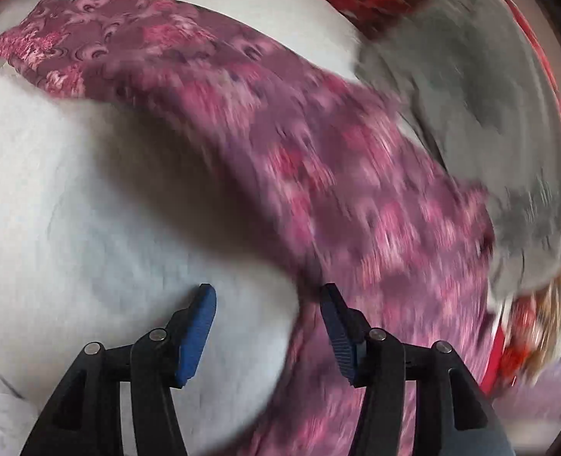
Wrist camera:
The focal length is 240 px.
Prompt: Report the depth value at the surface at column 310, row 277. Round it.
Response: The depth is 12 centimetres.

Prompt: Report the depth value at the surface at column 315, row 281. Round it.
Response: The depth is 12 centimetres.

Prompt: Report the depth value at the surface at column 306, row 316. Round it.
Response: The depth is 13 centimetres.

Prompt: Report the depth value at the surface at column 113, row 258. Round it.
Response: The depth is 9 centimetres.

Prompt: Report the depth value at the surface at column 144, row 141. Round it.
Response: The depth is 10 centimetres.

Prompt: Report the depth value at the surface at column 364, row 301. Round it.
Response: The depth is 13 centimetres.

